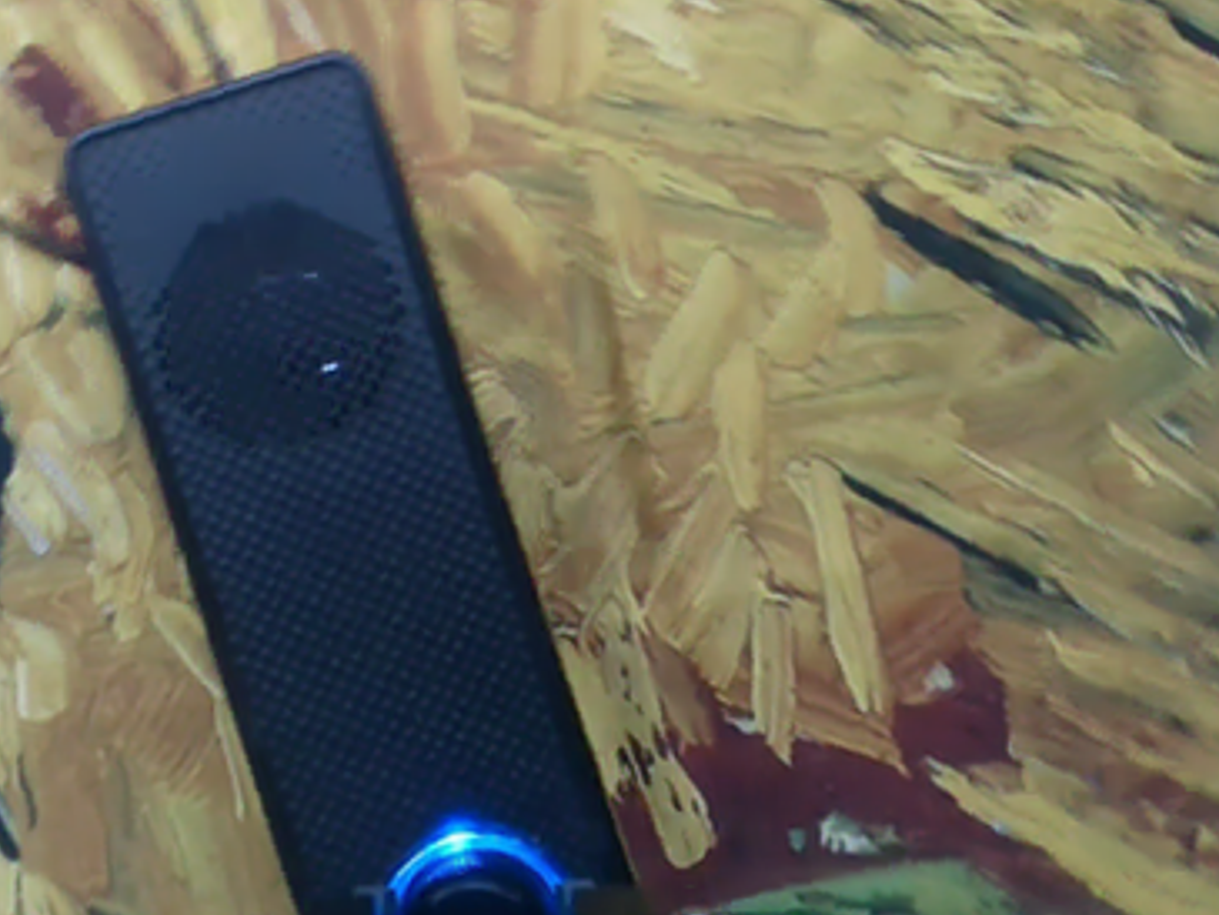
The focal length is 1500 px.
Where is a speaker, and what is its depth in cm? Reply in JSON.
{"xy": [405, 716], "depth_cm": 26.5}
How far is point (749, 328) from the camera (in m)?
0.329
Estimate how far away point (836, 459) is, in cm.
32.9
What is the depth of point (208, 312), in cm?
26.4
